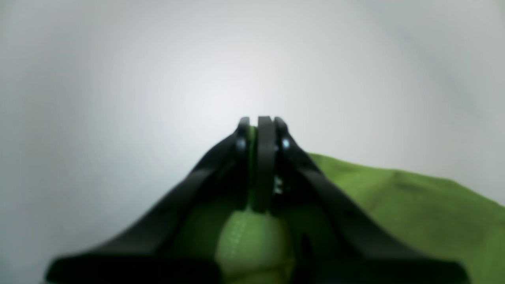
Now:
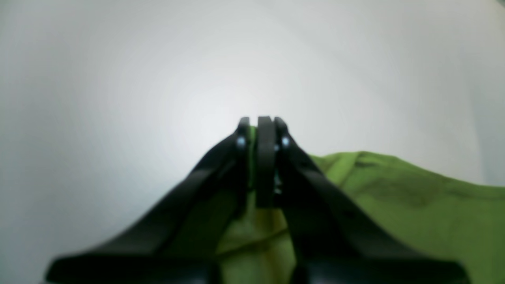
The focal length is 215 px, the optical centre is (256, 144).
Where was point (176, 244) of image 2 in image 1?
on the gripper
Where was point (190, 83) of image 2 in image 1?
[208, 57]
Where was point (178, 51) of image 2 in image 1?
[193, 11]
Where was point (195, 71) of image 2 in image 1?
[215, 41]
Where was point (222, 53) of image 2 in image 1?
[252, 19]
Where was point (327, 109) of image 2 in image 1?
[383, 109]
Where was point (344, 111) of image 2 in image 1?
[403, 113]
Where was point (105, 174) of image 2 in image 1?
[88, 177]
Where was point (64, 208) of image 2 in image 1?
[31, 221]
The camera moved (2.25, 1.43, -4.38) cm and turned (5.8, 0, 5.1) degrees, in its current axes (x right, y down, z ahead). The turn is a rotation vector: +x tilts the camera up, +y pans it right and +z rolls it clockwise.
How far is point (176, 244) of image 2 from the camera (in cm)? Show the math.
Match in image 1: it moves with the camera, so can't triangulate
Depth by eye ≈ 5.5 cm
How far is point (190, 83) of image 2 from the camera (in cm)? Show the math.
Match in image 1: (208, 57)
Lens distortion: small
With the camera's turn undone = (208, 57) rotated by (-5.8, 0, -5.1) degrees = (203, 86)
Parallax in x = 203 - 190 = 13 px
Pixels from centre = 203 - 256 = -53 px
Depth = (focal length * move right - pixels from centre * move ahead) / parallax = (215 * 2.25 - (-53) * (-4.38)) / 13 = (483.75 - 232.14) / 13 = 251.61 / 13 = 19.4 cm
